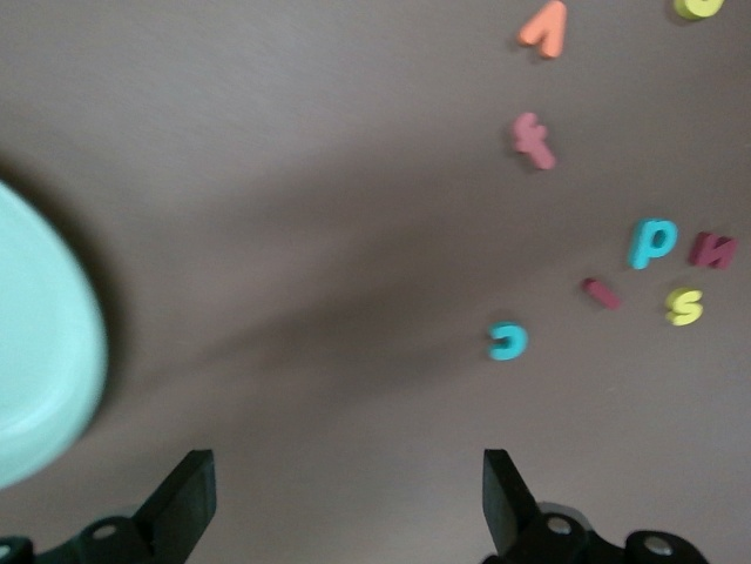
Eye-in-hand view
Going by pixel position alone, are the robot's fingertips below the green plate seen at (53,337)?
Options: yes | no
yes

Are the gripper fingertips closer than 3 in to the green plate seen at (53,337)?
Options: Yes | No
No

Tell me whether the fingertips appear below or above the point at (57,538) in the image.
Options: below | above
above

